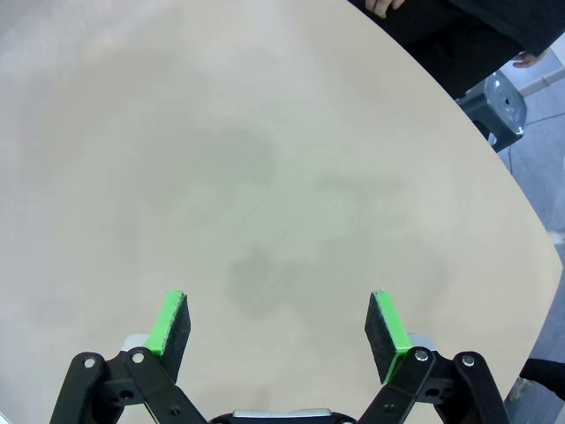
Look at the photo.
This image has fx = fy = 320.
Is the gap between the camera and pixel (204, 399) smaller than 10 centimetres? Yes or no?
No

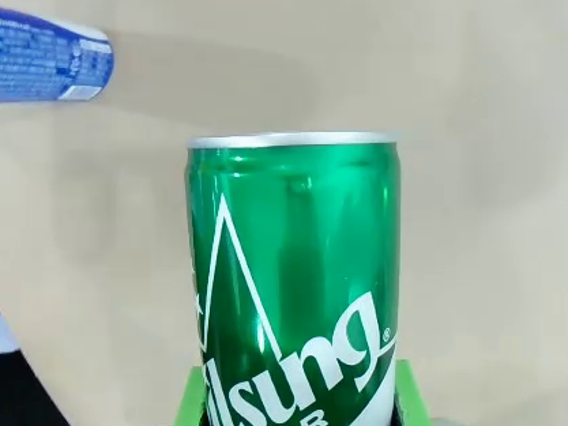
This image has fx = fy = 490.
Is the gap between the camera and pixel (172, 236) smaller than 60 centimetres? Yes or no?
Yes

